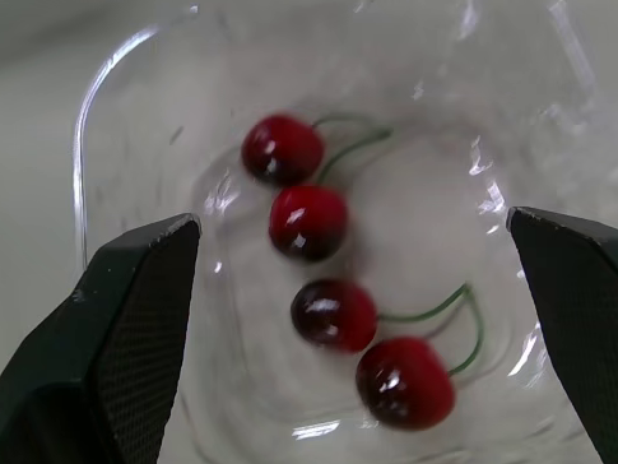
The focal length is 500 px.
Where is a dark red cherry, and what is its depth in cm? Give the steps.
Position in the image: (307, 214)
Endpoints: (271, 216), (345, 229)
Apparent span = √((345 - 271)² + (229 - 216)²) = 75 px
Physical span ≈ 2.7 cm
Depth = focal length · physical span / apparent span = 500 · 2.7 / 75 = 18.0 cm
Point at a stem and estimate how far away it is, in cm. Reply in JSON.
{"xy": [398, 319], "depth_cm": 19.1}
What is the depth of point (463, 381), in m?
0.18
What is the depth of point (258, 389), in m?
0.18
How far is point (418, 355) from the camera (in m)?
0.17
